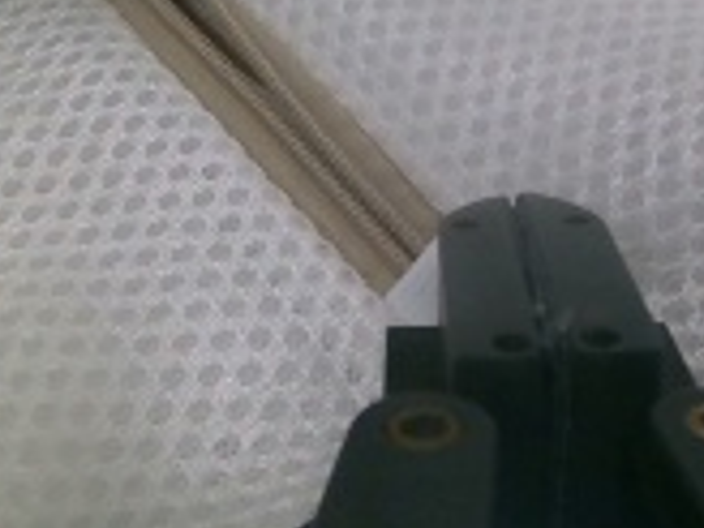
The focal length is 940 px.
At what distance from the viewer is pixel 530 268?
0.279 feet

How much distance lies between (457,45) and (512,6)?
1.1 cm

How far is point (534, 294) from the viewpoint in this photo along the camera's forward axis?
81mm

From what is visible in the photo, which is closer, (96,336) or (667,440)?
(667,440)

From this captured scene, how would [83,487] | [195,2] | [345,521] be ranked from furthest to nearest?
[195,2], [83,487], [345,521]

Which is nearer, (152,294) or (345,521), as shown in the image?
(345,521)

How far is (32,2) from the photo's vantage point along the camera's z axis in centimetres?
12.4

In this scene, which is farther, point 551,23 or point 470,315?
point 551,23

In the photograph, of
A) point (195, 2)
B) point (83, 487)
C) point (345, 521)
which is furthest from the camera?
point (195, 2)

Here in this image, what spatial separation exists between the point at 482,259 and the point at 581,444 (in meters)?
0.020

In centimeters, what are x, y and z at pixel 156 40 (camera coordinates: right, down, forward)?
(-2.4, -2.8, 11.8)

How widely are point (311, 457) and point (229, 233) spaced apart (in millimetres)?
25

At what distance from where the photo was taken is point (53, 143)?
105mm

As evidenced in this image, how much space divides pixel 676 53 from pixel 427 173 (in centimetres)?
3.3

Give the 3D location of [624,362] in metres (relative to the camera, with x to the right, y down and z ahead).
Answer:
(0.021, 0.008, 0.072)

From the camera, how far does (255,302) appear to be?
0.094 m

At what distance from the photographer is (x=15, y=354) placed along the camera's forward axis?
94 mm

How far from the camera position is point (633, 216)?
0.094 metres

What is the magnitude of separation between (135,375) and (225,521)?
0.055ft

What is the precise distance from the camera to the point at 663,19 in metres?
0.112

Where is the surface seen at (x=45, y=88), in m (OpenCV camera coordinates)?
(-0.036, -0.021, 0.112)

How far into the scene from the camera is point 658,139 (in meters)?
0.097
